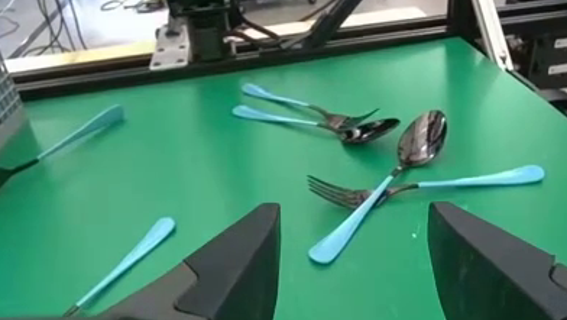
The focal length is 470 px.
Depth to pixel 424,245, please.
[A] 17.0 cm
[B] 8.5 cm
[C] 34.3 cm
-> C
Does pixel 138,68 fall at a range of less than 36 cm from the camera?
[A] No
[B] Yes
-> A
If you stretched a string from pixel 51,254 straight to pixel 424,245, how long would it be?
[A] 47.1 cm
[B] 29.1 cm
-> B
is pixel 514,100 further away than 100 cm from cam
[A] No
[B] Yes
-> A
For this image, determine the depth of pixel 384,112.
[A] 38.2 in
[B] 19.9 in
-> B
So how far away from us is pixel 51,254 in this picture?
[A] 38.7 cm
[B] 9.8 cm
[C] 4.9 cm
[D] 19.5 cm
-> A
